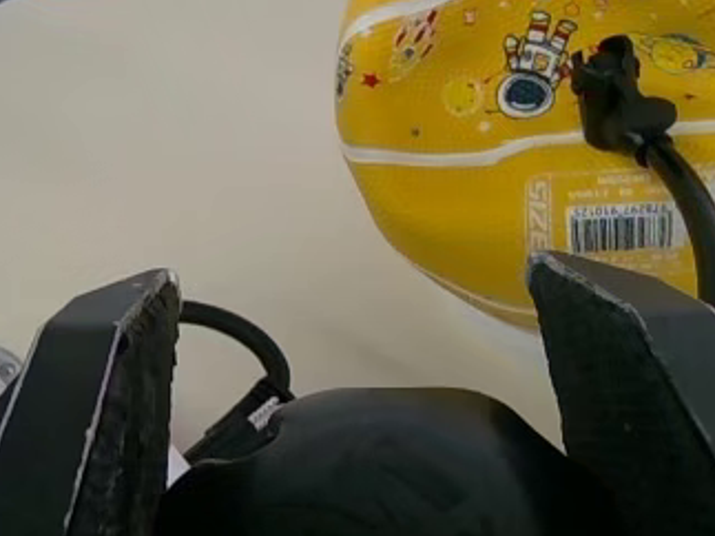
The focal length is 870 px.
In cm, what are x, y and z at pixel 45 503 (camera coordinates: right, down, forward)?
(-2.1, 1.6, 5.8)

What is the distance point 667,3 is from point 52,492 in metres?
0.232

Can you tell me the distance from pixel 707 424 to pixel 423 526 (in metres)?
0.024

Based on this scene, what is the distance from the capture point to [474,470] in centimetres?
7.9

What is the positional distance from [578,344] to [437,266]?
0.613 ft

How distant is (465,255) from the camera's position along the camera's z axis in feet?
0.879

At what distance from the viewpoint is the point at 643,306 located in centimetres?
7.9

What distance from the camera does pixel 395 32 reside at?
26.0 cm

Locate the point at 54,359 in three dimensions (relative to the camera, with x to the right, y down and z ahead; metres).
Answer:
(-0.025, 0.008, 0.070)

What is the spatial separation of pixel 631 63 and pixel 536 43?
0.095 ft

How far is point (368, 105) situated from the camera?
268 millimetres

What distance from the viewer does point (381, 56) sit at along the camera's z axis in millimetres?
262

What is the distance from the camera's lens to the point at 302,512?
76 mm

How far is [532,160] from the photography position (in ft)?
0.838

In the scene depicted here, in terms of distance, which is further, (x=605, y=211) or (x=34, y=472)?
(x=605, y=211)

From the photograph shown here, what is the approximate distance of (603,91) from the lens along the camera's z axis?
235 mm

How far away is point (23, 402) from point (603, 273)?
0.057 metres

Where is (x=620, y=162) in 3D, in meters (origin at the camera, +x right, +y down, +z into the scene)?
(0.073, -0.029, 0.248)

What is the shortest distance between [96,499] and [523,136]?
8.35 inches
